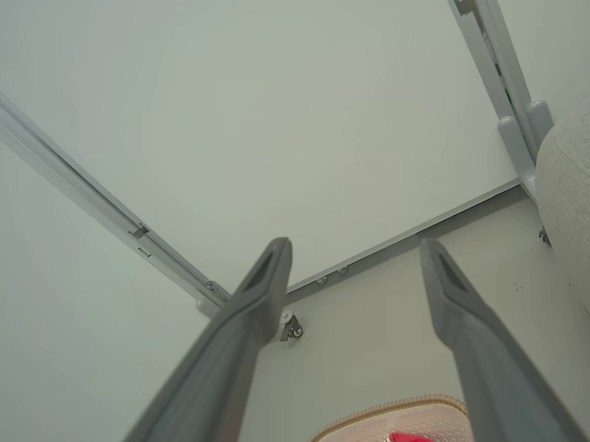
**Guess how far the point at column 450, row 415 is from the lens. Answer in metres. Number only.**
0.405

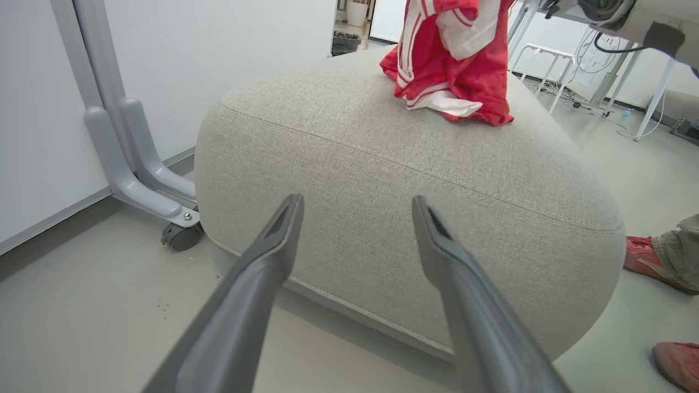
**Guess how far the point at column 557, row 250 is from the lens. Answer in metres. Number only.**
0.257

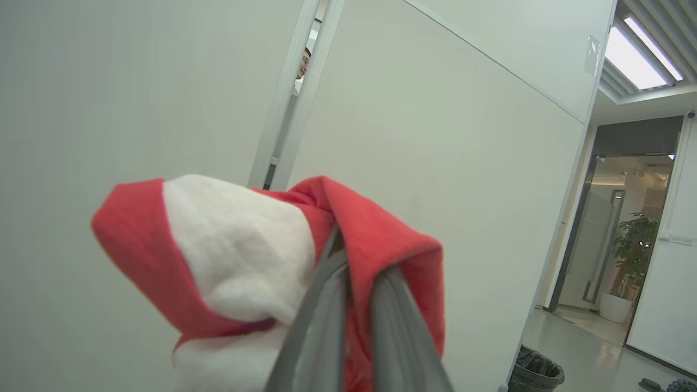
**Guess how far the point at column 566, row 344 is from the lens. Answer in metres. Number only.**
2.269

